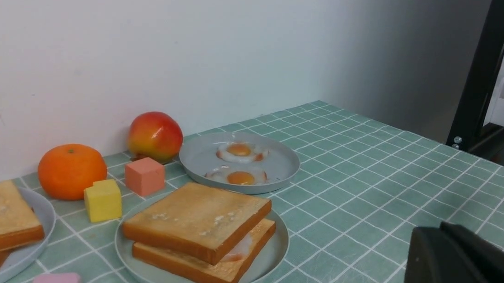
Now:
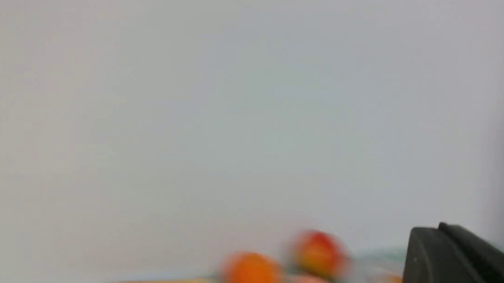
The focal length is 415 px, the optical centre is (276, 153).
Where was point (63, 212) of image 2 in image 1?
out of view
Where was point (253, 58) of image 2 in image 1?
out of view
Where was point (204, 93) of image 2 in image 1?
out of view
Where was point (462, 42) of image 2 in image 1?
out of view
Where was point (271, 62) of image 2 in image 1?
out of view
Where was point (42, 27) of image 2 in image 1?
out of view
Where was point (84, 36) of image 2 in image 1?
out of view
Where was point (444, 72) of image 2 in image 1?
out of view
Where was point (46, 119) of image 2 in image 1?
out of view
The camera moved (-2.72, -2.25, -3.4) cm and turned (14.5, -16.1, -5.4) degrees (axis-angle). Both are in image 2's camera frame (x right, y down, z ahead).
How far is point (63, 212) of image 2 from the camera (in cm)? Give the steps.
In image 1: out of view, so can't triangulate
Estimated depth ≈ 48.5 cm
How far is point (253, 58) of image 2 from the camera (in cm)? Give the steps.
In image 1: out of view, so can't triangulate
Estimated depth ≈ 53.1 cm
